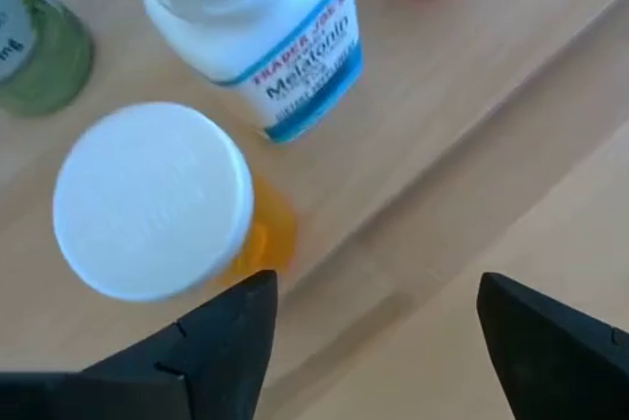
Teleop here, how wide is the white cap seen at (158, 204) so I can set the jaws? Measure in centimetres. 4.4 centimetres
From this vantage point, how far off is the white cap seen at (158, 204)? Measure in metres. 0.092 metres
